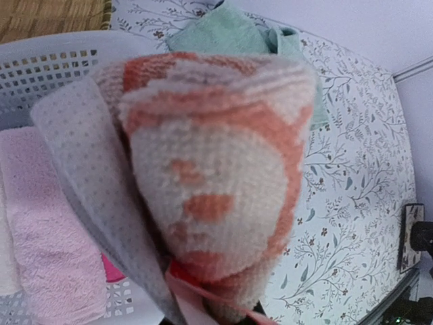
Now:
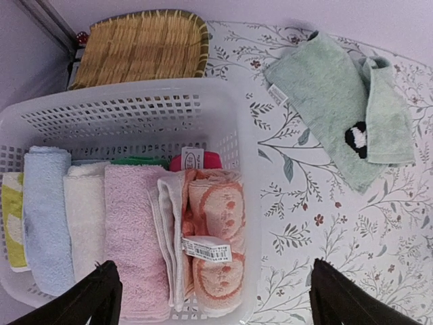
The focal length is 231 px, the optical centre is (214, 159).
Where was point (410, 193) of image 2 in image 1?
[328, 156]
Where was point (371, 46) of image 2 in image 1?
[277, 22]
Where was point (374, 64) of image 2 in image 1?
[281, 32]
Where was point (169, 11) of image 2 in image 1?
out of view
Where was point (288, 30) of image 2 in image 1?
[194, 5]
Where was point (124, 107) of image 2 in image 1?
[19, 72]
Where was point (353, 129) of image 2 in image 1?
hidden
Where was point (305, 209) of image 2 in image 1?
hidden
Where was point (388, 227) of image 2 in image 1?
[312, 191]
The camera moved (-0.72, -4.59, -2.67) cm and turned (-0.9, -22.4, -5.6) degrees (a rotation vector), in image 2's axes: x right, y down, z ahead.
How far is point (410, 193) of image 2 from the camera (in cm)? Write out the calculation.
Match in image 1: (328, 156)
Lens distortion: too large to triangulate
Depth by eye ~ 31.7 cm
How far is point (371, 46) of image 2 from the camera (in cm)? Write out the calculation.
Match in image 1: (277, 22)
Lens distortion: too large to triangulate
Depth by eye ~ 35.0 cm
